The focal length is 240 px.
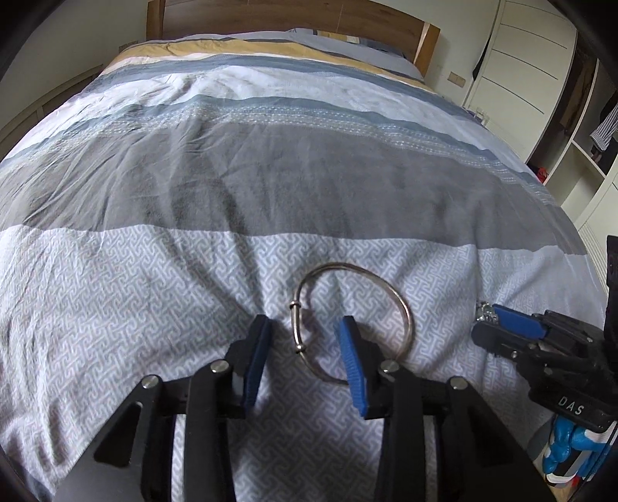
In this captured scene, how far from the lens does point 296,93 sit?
0.315 metres

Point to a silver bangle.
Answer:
(401, 309)

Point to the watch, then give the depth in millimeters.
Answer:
(484, 311), 133 millimeters

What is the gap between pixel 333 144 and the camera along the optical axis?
214 millimetres

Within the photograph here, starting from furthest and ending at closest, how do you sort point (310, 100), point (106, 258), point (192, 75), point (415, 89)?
point (415, 89), point (192, 75), point (310, 100), point (106, 258)

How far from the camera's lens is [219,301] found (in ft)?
0.342

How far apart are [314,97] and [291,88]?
0.058m

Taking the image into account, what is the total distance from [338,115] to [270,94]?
11.6 centimetres

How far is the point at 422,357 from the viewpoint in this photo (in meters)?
0.108

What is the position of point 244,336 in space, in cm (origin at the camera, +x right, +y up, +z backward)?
(-2.7, -3.3, -9.8)

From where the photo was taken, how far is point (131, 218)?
120mm

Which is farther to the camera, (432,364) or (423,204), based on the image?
(423,204)

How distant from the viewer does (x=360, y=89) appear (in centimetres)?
43.0

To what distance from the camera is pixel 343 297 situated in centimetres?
12.0

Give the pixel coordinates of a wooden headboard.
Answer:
[270, 15]

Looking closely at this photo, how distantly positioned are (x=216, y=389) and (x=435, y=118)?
597mm

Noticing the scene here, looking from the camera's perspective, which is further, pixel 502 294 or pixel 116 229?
pixel 502 294

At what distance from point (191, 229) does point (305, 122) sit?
191 millimetres

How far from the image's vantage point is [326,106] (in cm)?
29.2

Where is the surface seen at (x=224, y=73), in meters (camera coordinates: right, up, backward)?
(-0.184, 0.425, -0.392)

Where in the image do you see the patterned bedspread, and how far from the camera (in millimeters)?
(154,290), 99 millimeters
